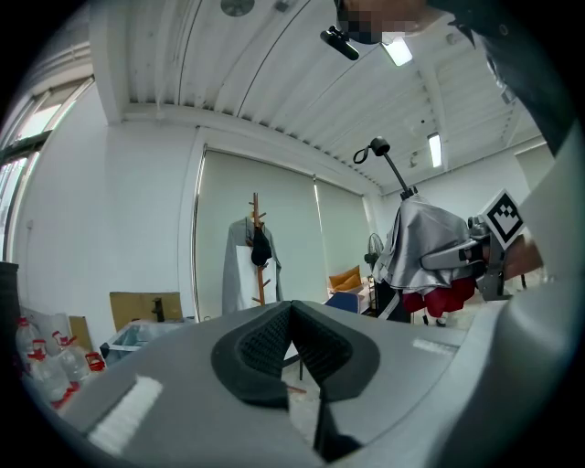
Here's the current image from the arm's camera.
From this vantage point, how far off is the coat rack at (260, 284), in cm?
89.0 centimeters.
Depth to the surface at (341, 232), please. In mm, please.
2403 millimeters.
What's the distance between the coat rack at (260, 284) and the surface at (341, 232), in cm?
190.6 centimeters.
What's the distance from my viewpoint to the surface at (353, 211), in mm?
2809 millimeters.
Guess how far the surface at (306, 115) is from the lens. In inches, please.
56.8 inches.
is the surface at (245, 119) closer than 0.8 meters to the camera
Nope.
